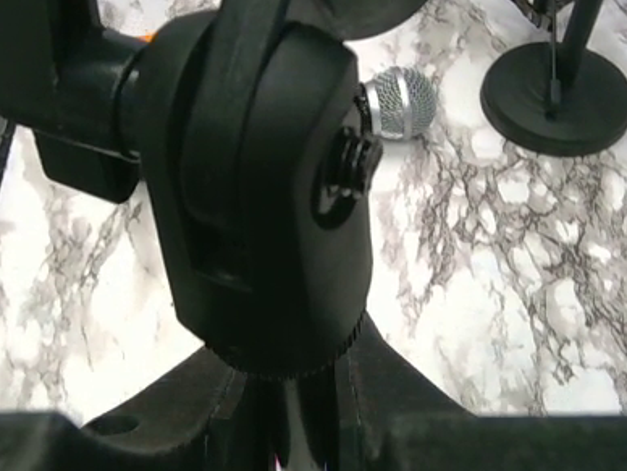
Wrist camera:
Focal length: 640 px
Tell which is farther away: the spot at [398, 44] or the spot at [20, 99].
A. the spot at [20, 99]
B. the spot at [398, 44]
B
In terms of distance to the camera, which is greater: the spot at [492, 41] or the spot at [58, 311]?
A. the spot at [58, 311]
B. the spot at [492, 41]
B
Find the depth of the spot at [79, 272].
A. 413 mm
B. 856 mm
A
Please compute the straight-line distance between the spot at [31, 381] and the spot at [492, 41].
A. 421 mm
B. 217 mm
A
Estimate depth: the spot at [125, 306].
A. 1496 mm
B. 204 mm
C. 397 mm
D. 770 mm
C
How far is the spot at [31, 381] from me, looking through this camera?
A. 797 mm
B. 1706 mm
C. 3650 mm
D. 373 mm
D
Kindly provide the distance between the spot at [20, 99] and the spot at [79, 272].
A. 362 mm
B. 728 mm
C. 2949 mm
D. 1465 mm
A
